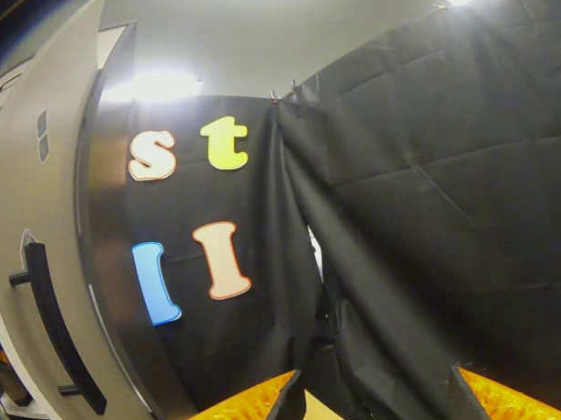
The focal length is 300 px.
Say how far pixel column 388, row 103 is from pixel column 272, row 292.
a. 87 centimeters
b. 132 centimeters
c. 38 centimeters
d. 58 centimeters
a.

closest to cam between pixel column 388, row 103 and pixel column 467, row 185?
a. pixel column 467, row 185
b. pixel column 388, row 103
a.

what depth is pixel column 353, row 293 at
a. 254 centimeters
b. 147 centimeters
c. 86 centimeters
c.

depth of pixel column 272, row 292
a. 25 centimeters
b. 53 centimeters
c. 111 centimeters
c.

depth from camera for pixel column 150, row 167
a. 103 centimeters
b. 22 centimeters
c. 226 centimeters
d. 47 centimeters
a.

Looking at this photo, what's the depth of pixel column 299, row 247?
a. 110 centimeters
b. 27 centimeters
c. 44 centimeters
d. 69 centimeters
a.

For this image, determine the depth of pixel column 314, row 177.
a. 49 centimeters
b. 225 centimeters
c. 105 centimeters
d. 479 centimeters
c.

